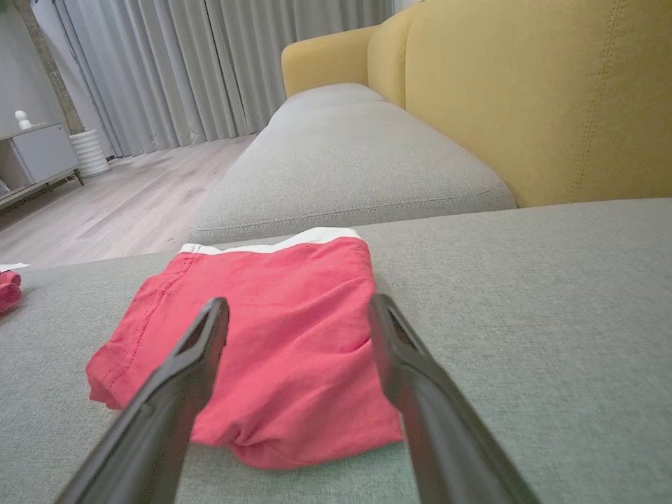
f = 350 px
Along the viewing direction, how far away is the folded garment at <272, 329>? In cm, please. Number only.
19.2
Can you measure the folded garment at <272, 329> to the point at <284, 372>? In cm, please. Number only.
3.3
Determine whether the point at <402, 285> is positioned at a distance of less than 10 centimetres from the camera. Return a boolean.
False
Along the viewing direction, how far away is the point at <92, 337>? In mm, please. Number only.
247
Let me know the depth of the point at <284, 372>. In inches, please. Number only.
6.5
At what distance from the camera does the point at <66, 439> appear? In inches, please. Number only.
6.7
